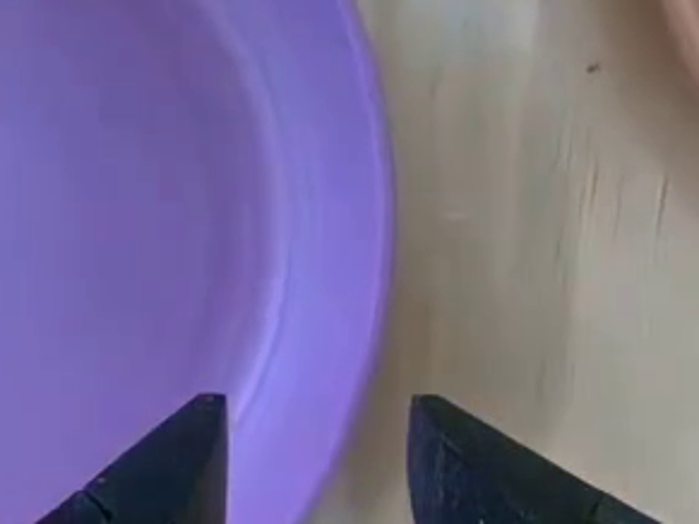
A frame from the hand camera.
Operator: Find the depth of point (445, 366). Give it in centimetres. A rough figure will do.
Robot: 16 centimetres
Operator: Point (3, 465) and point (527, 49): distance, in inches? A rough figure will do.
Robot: 5 inches
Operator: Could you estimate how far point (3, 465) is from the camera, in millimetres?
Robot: 154 millimetres
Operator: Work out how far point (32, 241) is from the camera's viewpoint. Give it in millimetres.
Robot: 155 millimetres
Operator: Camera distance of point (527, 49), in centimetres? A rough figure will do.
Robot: 16 centimetres
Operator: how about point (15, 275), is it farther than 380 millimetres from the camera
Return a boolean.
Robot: false
